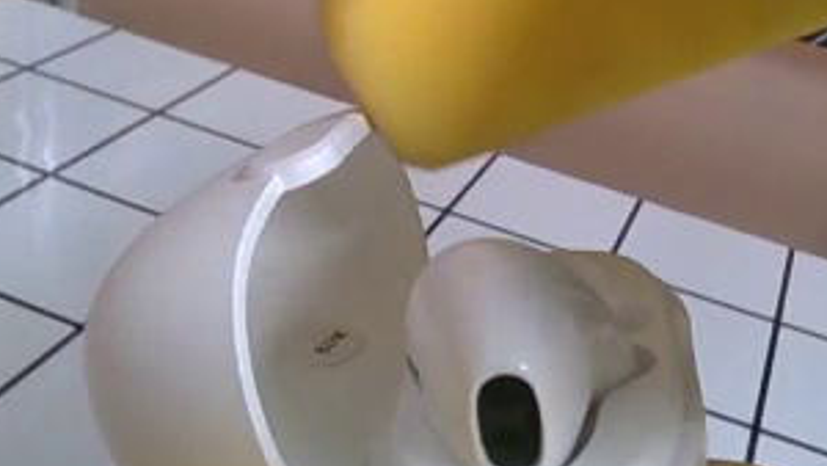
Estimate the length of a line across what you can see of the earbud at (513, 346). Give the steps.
Physical span ~ 1.4 cm
Edge pixels: (443, 255), (582, 437)
Apparent span = sqrt((582 - 443)**2 + (437 - 255)**2) = 229 px
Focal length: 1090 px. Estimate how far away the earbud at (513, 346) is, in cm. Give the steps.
Depth = focal length * physical span / apparent span = 1090 * 1.4 / 229 = 6.7 cm
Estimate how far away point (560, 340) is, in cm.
6.4
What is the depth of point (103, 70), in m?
0.73
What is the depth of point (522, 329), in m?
0.06
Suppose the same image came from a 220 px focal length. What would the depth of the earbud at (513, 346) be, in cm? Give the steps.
Depth = focal length * physical span / apparent span = 220 * 1.4 / 229 = 1.3 cm
